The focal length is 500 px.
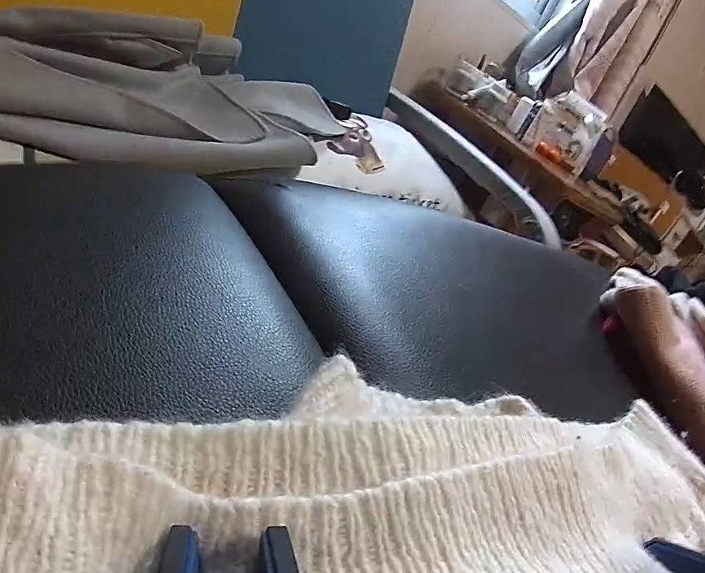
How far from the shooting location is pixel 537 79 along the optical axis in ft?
4.816

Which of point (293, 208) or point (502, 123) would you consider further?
point (502, 123)

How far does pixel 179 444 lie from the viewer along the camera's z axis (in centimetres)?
12.5

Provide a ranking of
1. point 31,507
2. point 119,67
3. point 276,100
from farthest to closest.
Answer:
point 276,100, point 119,67, point 31,507

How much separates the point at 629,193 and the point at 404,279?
6.232ft

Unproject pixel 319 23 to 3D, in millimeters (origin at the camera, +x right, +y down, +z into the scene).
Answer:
(-28, -486, 826)

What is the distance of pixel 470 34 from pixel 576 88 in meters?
0.418

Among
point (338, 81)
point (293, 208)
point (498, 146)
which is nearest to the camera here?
point (293, 208)

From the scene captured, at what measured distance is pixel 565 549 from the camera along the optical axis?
15.1 centimetres

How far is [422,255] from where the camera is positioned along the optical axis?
352 millimetres

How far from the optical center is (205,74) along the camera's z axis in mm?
699

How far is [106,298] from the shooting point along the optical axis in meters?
0.181

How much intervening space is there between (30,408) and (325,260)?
0.178 m

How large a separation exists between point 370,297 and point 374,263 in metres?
0.040

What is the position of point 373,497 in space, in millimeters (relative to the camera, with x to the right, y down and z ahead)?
(8, 57, 130)

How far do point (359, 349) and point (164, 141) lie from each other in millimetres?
399

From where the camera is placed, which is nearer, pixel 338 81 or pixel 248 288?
pixel 248 288

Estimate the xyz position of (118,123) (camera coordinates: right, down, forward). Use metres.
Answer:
(-0.243, -0.194, 0.491)

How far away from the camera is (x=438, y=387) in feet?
0.782

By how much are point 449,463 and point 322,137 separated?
1.989ft

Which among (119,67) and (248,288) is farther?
(119,67)

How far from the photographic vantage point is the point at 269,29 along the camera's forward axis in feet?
2.533

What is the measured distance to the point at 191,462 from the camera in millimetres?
122
